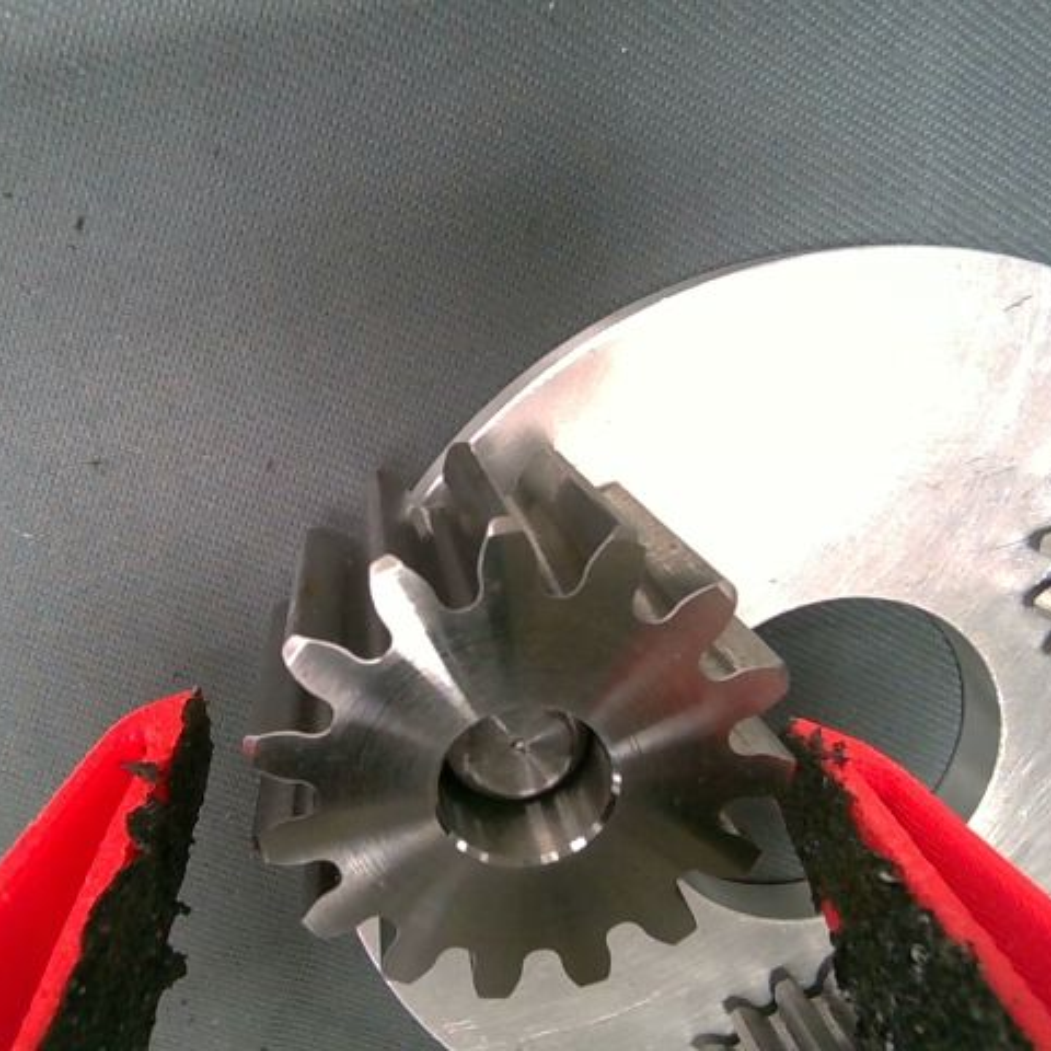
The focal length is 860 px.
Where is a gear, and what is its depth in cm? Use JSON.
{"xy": [528, 743], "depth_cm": 8.3}
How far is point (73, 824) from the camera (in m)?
0.075
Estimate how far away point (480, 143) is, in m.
0.099
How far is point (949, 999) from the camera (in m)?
0.067
